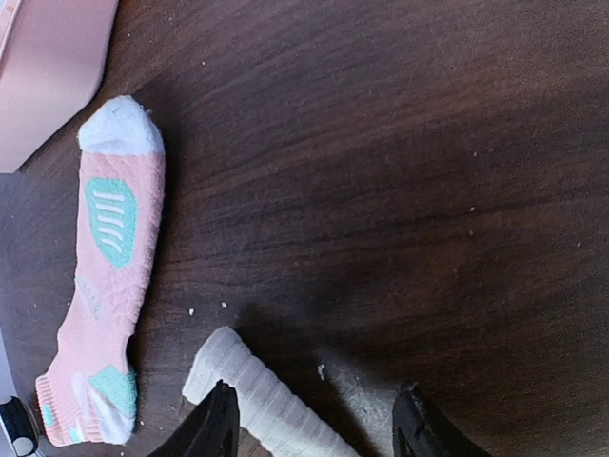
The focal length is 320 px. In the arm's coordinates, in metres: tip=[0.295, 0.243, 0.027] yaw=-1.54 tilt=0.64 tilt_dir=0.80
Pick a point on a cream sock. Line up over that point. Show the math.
Cream sock: at (258, 394)
Going straight down, the gripper lands at: (336, 378)
Error right in the image: about -0.023 m
Error up in the image: about -0.004 m
Image right, in the arm's axes = (cos(yaw), sin(yaw)) = (cos(-1.54), sin(-1.54)) = (0.031, -1.000)
Image up, in the arm's axes = (-sin(yaw), cos(yaw)) = (1.000, 0.031)
Move = error right * image right + error up * image up = -0.023 * (0.031, -1.000) + (-0.004) * (1.000, 0.031) = (-0.005, 0.023) m
New position = tip + move = (0.295, 0.243) + (-0.005, 0.023) = (0.290, 0.266) m
Distance to move = sqrt((-0.005)^2 + 0.023^2) = 0.024 m
Lined up before the move (within 0.02 m)? 0.024 >= 0.02, so no
